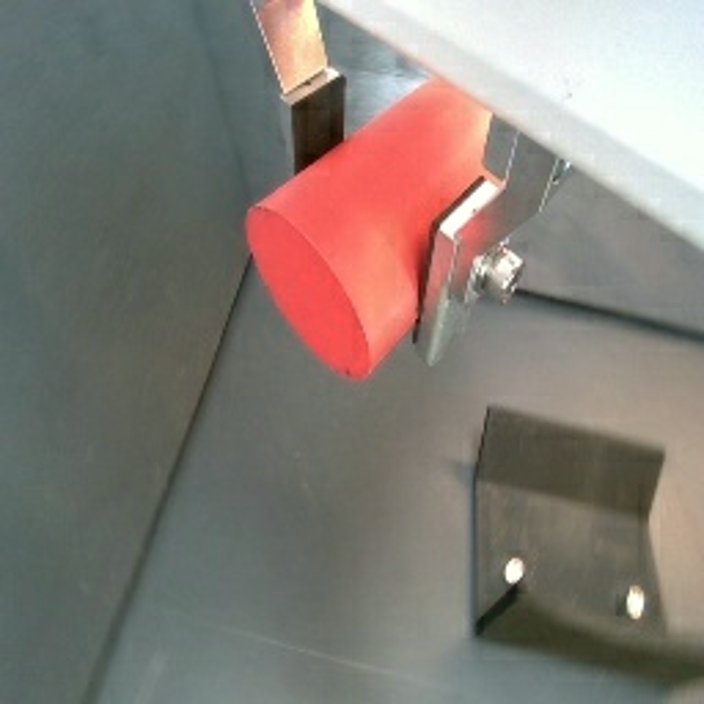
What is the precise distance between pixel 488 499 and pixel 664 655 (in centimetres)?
10.9

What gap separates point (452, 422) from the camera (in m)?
0.330

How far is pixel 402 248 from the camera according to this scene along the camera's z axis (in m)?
0.128

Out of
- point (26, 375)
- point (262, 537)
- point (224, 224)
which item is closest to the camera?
point (26, 375)

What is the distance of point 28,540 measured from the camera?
8.71 inches

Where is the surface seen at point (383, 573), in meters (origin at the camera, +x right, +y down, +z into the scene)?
(0.025, 0.105, 0.276)

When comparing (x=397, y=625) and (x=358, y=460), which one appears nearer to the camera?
(x=397, y=625)

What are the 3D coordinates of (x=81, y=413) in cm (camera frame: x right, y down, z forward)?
(-15.5, 2.6, 25.2)

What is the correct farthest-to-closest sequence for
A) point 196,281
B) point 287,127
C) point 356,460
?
point 196,281 → point 356,460 → point 287,127

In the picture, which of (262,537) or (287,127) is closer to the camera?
(287,127)

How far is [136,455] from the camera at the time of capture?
273 mm

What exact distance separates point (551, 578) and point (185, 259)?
0.307 m

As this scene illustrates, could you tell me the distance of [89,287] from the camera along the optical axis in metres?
0.268

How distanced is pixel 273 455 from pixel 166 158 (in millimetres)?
191

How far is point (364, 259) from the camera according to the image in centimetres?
12.2

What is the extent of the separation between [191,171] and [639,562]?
39.1 centimetres

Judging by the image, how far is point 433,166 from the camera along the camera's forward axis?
0.138 metres

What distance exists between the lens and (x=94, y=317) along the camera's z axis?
0.268m

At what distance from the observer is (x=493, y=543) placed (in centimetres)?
28.2

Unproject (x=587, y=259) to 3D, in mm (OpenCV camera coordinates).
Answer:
(216, -64, 380)

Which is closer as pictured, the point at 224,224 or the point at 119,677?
the point at 119,677

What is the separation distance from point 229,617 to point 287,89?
0.224 metres

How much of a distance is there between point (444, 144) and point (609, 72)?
0.085 metres
